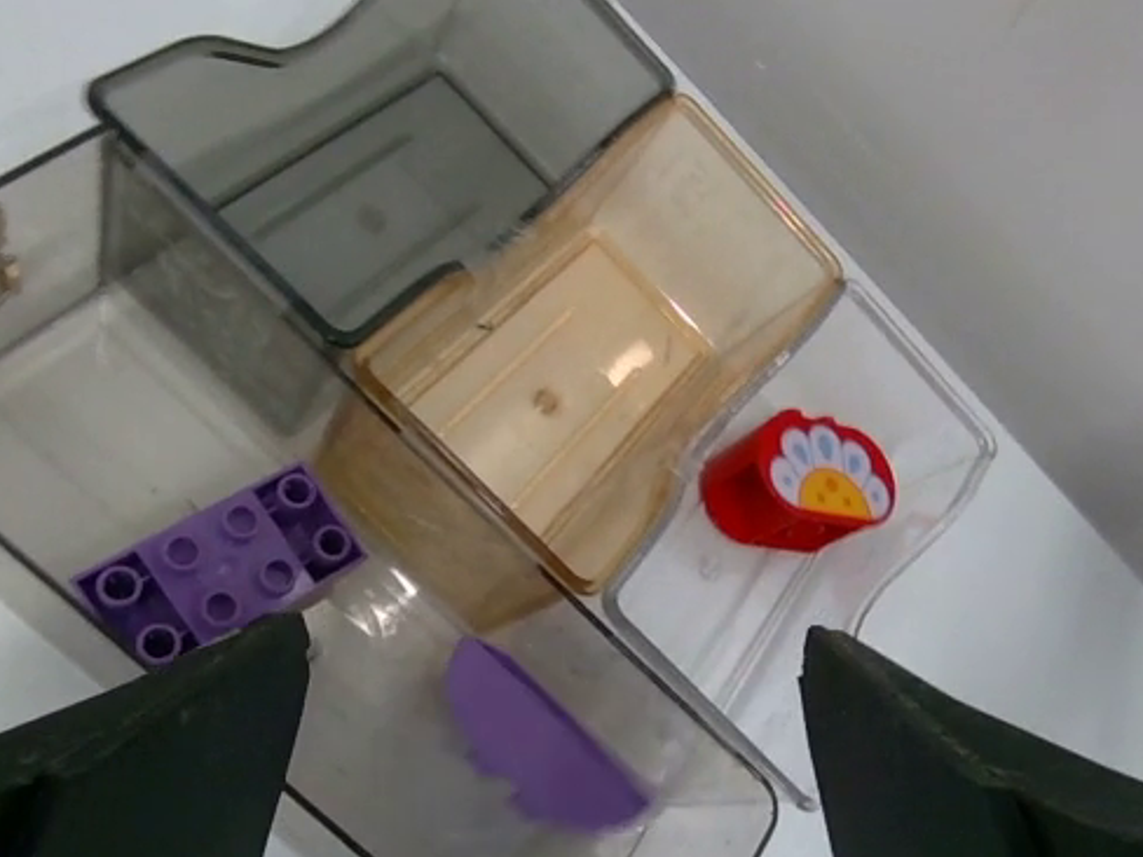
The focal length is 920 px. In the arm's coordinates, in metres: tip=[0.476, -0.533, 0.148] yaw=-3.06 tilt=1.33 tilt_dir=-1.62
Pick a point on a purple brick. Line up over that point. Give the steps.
Purple brick: at (265, 546)
Spot straight below the gripper: (355, 761)
Error right in the picture: about -0.034 m
Error up in the picture: about 0.047 m
Picture right, in the arm's axes = (cos(yaw), sin(yaw)) = (cos(-3.06), sin(-3.06)) = (-0.997, -0.082)
Picture up, in the arm's axes = (-sin(yaw), cos(yaw)) = (0.082, -0.997)
Move = error right * picture right + error up * picture up = -0.034 * (-0.997, -0.082) + 0.047 * (0.082, -0.997) = (0.038, -0.044) m
Goal = tip + move = (0.476, -0.533) + (0.038, -0.044) = (0.514, -0.577) m
Length of the move = sqrt(0.038^2 + (-0.044)^2) = 0.058 m
Lined up before moving (within 0.02 m)? 0.058 >= 0.02, so no
